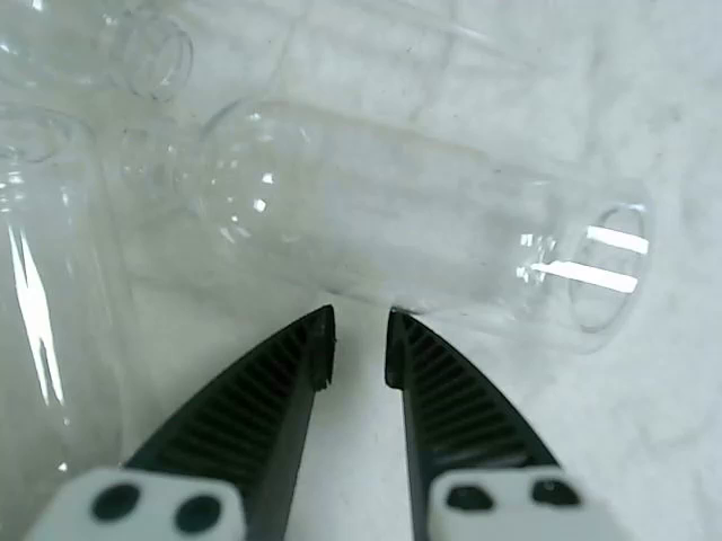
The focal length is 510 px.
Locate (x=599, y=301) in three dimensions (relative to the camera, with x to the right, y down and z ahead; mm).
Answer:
(74, 10, 167)

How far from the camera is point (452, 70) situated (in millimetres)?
166

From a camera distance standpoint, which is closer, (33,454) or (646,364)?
(33,454)

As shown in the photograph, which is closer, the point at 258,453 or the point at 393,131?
the point at 258,453

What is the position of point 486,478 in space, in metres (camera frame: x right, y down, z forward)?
(0.018, 0.032, 0.079)

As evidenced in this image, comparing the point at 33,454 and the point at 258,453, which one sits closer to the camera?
the point at 258,453

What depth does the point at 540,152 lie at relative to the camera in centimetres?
16.7

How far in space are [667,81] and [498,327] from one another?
0.331 ft

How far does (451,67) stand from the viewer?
0.166 meters

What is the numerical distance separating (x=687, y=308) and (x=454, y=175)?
8.8 cm

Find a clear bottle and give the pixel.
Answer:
[406,224]

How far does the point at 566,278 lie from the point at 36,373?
15.7 centimetres

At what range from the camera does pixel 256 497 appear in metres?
0.080

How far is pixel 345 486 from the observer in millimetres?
154

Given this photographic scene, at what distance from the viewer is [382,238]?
0.521 ft

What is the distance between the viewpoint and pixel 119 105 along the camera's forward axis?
0.149 metres

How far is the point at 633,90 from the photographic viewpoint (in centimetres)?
17.1

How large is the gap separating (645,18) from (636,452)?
0.475ft
